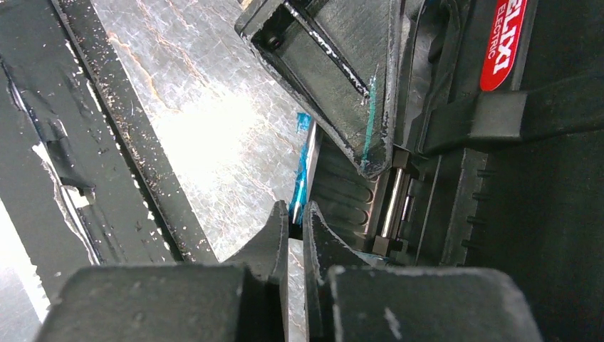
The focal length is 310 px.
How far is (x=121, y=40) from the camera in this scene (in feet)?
1.00

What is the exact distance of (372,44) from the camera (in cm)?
12.2

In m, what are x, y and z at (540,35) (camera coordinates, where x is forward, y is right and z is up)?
(0.150, 0.118, 0.067)

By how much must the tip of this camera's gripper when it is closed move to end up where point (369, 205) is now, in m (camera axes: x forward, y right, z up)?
(0.026, 0.040, -0.002)

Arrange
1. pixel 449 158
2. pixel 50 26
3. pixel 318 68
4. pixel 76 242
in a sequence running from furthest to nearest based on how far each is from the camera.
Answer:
pixel 50 26 > pixel 76 242 > pixel 449 158 > pixel 318 68

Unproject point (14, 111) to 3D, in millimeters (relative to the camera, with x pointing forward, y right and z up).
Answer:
(288, -270, 57)

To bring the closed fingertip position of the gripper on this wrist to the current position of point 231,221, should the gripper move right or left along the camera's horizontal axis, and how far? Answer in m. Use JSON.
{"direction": "left", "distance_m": 0.065}

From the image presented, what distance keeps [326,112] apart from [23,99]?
319 mm

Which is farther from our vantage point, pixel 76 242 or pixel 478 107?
pixel 76 242

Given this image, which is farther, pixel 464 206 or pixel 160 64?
pixel 160 64

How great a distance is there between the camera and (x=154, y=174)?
0.30 metres

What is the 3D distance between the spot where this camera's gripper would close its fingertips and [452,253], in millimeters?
83

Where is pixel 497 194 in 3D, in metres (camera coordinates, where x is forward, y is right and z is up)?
(0.149, 0.096, -0.011)

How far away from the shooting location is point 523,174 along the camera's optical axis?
137mm

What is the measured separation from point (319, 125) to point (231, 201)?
173 millimetres

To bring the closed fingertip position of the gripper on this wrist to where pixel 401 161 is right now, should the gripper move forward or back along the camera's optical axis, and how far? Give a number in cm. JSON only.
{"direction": "forward", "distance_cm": 3.0}

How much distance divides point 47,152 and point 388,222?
0.31 meters

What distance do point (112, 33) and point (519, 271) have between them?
377mm

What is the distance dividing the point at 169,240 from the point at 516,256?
272 millimetres

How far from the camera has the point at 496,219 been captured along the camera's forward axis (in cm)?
14.5

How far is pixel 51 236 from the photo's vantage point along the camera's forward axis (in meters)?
0.28

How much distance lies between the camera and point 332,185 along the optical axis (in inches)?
6.58

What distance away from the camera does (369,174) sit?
13.9 centimetres

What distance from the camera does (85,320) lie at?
0.098 feet

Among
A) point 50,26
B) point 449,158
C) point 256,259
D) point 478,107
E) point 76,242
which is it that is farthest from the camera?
point 50,26

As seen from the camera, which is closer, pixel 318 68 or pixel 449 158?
pixel 318 68

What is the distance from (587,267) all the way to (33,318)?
1.279 feet
